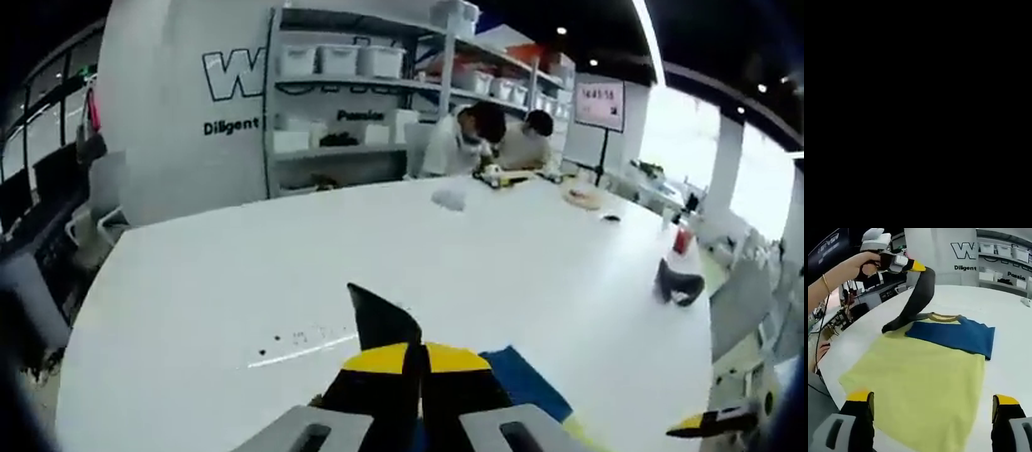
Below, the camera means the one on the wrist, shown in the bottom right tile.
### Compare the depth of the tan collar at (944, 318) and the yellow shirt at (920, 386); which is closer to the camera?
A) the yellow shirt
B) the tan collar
A)

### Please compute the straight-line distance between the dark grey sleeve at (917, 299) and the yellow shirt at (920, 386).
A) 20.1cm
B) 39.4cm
A)

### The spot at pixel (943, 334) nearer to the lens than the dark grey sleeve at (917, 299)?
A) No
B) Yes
A)

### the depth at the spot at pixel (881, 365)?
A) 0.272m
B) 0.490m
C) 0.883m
A)

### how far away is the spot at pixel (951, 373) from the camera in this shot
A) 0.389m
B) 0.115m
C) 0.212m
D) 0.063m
C)

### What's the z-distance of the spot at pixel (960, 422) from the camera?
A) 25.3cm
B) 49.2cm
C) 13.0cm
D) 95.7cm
C)

